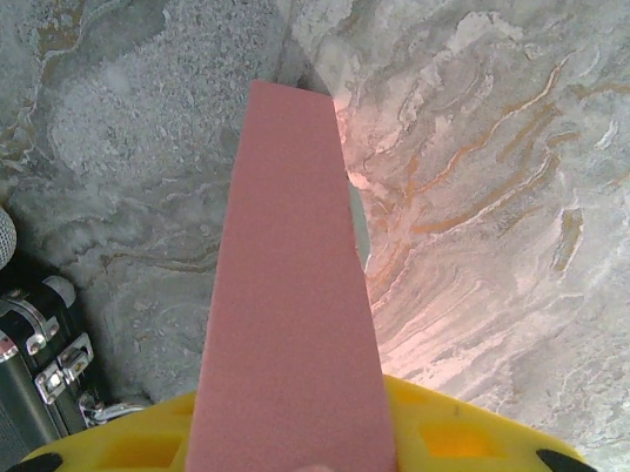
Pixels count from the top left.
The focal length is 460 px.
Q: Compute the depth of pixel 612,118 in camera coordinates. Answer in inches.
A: 5.1
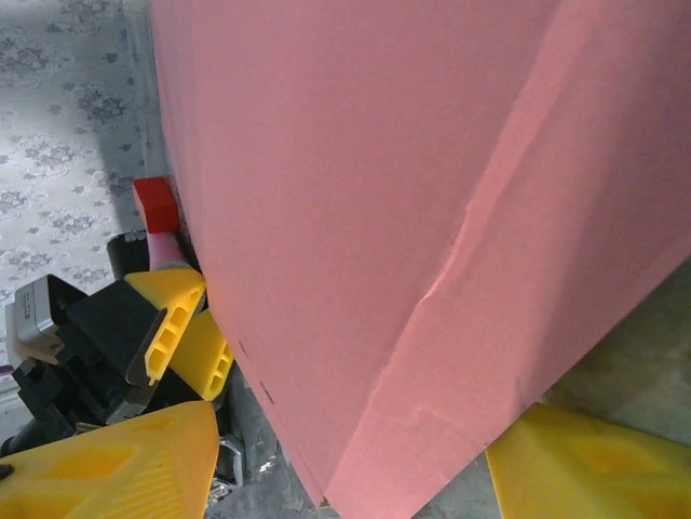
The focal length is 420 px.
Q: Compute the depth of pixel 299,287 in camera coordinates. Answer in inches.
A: 5.7
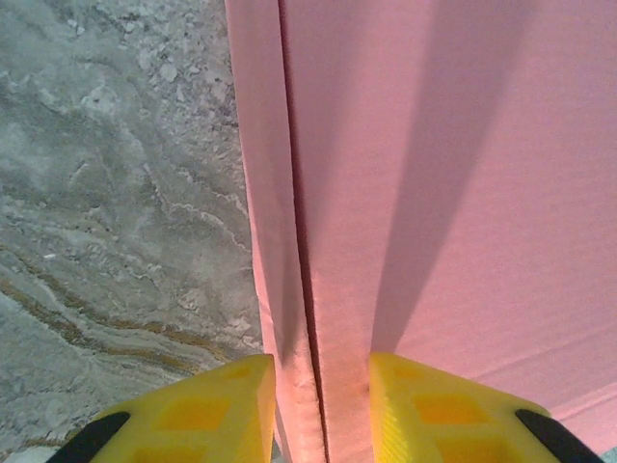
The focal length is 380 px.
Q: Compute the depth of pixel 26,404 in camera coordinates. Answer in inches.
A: 3.3
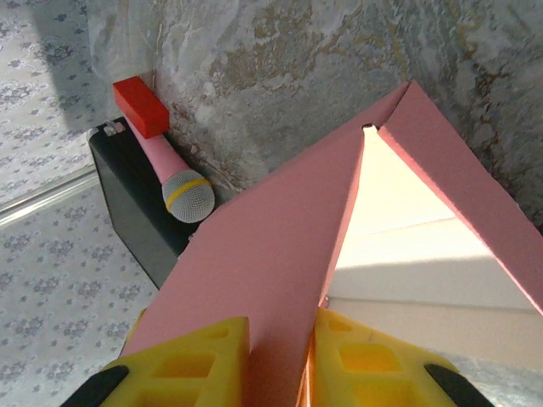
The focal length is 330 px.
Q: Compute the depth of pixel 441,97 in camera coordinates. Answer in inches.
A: 5.6
